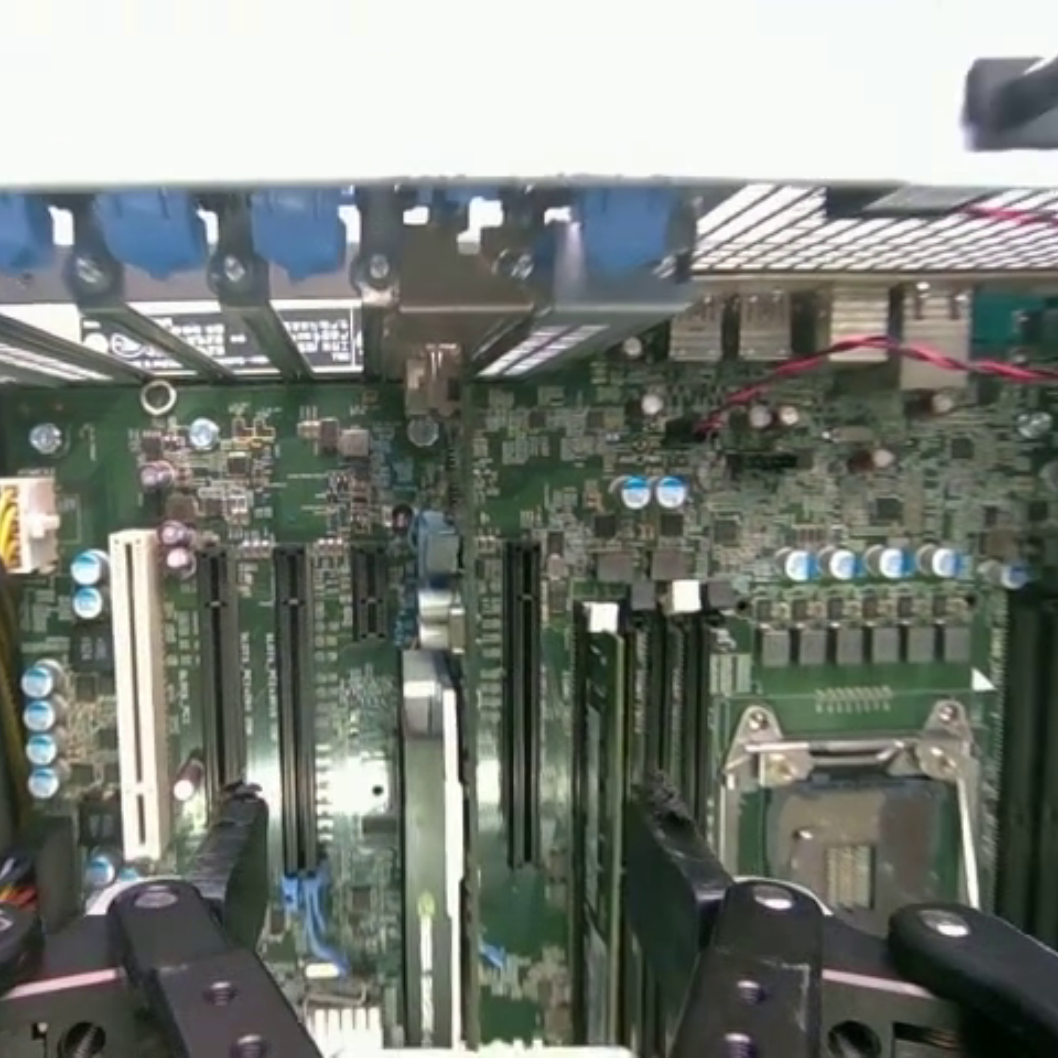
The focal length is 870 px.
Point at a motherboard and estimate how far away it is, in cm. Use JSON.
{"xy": [463, 611], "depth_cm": 16.8}
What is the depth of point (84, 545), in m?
0.230
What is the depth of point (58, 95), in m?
0.080
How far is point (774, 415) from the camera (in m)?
0.229
